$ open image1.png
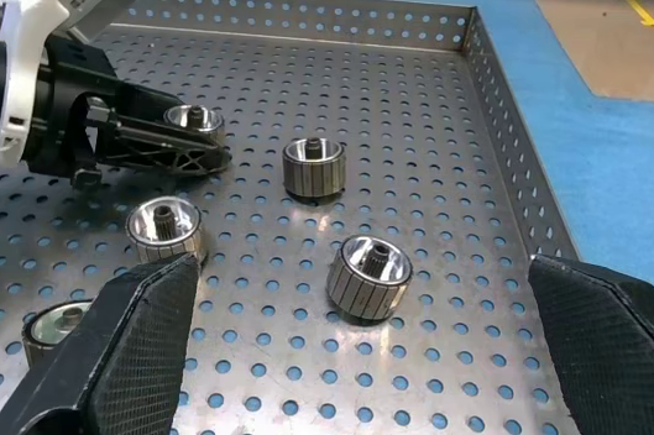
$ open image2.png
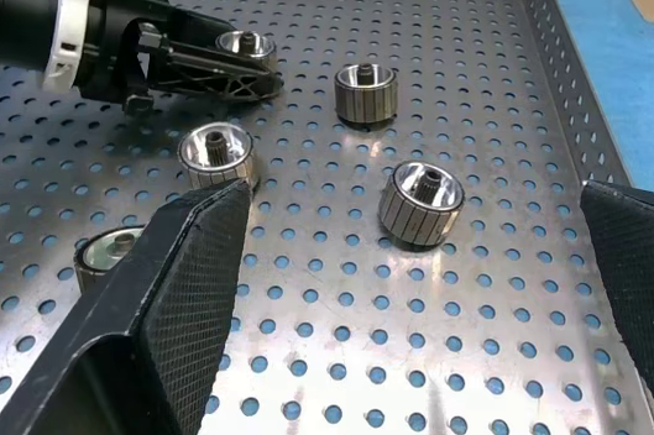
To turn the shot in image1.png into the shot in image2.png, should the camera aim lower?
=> yes
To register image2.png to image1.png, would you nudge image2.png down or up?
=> down
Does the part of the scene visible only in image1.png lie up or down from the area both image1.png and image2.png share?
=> up
